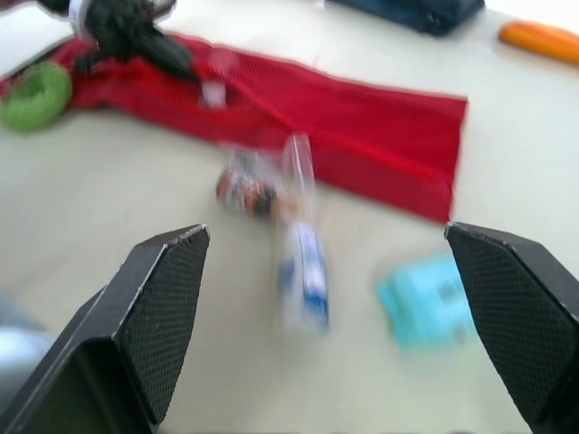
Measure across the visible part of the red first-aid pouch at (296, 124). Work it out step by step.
Actual span ≈ 37.6 cm
Opposite edges: (73, 76), (456, 160)
Span in the image = √((456 − 73)² + (160 − 76)²) = 392 px
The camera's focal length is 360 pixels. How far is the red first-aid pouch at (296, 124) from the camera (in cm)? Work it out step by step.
Depth = focal length × actual span / span in the image = 360 × 37.6 / 392 = 34.5 cm
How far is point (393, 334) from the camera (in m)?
0.210
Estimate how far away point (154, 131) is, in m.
0.328
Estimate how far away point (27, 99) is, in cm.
33.3
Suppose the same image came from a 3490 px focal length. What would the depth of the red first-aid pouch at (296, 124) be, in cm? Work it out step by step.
Depth = focal length × actual span / span in the image = 3490 × 37.6 / 392 = 334.8 cm
